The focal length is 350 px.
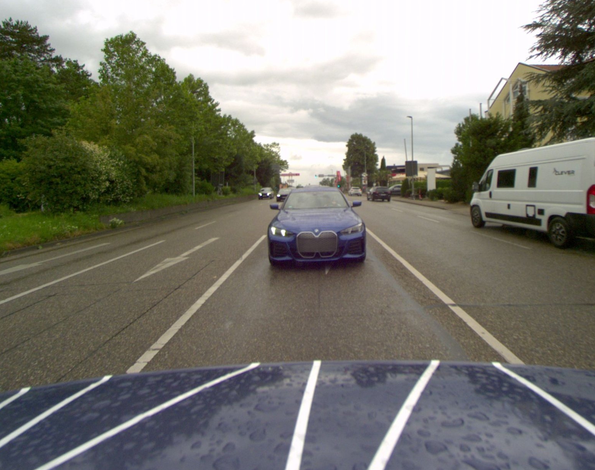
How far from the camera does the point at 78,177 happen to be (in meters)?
14.4

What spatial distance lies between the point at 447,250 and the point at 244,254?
16.1 ft

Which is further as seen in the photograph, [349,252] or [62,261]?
[62,261]

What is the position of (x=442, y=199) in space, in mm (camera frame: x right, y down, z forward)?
(12898, -3209, 30108)

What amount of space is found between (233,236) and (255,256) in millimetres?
3853

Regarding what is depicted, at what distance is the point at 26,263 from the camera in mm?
10547

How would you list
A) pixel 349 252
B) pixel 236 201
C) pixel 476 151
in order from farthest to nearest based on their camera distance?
1. pixel 236 201
2. pixel 476 151
3. pixel 349 252

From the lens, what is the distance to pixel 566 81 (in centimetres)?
1433

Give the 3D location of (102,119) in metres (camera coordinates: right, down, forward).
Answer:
(-9.86, -5.90, 17.73)

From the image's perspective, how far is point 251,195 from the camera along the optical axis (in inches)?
1958

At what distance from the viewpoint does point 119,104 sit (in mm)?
18843

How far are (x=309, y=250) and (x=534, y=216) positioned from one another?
244 inches

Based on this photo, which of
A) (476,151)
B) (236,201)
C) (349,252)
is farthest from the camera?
(236,201)

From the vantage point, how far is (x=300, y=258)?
19.7 ft

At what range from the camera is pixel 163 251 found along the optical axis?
385 inches

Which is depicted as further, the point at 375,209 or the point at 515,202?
the point at 375,209

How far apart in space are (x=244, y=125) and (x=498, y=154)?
3687 centimetres

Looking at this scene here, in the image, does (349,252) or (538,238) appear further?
(538,238)

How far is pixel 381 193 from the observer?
104ft

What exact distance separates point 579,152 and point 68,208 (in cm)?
1656

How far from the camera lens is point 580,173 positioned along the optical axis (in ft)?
22.6

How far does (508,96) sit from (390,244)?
129 ft

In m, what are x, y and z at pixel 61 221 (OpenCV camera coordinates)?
(-8.57, -0.57, 13.33)
